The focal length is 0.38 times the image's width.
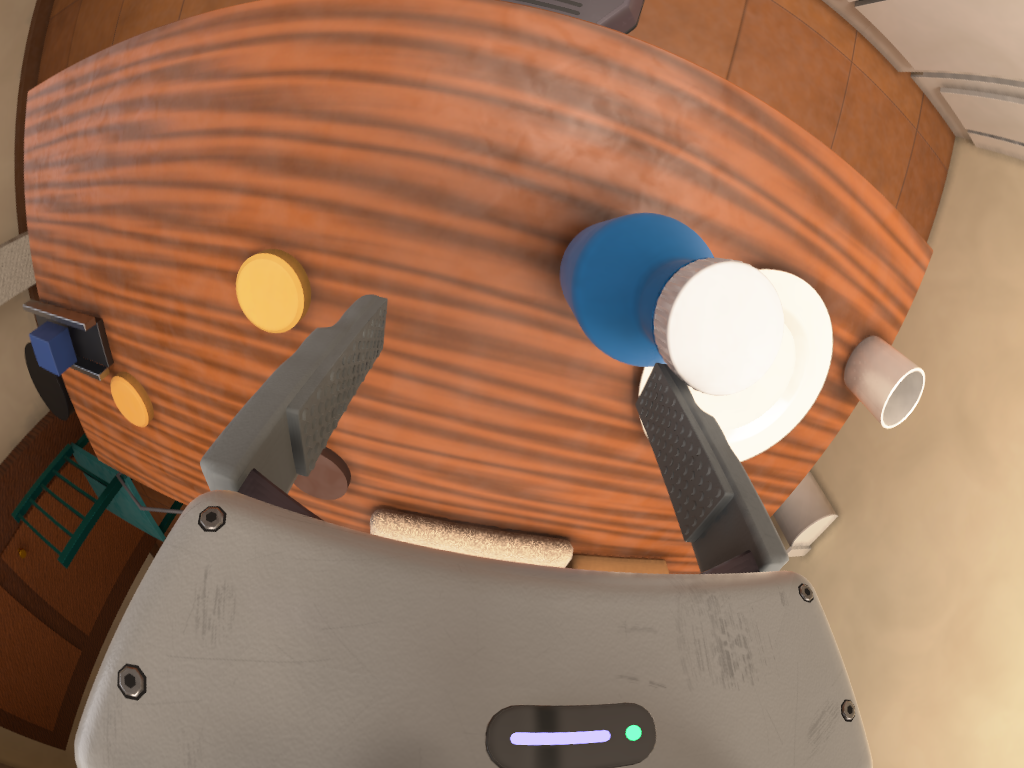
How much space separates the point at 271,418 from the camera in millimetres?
70

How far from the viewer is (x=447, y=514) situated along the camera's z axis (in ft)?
1.70

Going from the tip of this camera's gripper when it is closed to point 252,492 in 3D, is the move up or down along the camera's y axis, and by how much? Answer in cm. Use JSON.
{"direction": "down", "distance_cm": 3.1}

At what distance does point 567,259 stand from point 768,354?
0.584 feet

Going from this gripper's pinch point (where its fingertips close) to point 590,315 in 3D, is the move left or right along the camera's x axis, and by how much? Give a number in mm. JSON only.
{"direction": "right", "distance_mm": 40}

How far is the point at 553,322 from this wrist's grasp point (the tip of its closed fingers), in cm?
22.3

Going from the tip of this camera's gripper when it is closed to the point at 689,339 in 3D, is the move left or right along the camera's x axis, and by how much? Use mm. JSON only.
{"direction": "right", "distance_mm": 58}

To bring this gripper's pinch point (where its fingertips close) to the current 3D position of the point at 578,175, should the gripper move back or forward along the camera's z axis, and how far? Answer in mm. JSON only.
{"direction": "forward", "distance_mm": 141}

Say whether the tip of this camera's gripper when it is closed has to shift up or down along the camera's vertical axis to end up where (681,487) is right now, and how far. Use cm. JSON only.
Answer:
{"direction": "down", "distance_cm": 4.3}

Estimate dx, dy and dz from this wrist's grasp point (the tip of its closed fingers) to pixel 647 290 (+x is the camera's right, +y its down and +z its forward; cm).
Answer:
(5.5, -2.9, 1.2)

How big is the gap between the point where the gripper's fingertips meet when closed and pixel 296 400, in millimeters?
87

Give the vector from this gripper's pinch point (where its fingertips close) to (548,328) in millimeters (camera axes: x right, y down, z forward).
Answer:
(31, -42, 219)

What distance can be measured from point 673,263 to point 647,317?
0.03 metres

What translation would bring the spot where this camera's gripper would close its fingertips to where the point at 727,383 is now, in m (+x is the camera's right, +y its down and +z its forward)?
(0.076, 0.011, -0.018)

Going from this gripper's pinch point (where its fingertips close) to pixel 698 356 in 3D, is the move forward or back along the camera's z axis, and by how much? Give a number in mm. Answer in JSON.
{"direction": "back", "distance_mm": 21}

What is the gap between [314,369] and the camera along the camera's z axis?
88 mm

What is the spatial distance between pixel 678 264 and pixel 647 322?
29 mm

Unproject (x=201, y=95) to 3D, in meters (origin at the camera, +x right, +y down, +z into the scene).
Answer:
(-0.308, -0.286, 0.217)

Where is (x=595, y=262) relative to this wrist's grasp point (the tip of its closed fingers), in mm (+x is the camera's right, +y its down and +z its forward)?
(42, -54, 53)

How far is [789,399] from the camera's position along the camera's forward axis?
1.292 ft
